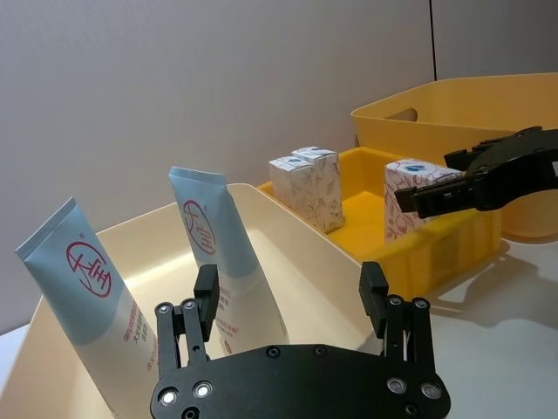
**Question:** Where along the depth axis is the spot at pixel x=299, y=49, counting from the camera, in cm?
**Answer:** 46.9 cm

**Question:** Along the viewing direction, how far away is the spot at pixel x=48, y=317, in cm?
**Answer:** 31.8 cm

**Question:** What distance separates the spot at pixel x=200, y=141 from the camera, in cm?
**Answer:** 45.6 cm

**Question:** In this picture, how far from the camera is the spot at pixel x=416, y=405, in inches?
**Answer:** 4.1 in

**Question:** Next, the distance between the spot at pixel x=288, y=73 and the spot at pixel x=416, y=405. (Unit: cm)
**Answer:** 44.6 cm

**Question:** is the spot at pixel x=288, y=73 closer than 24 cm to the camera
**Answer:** no

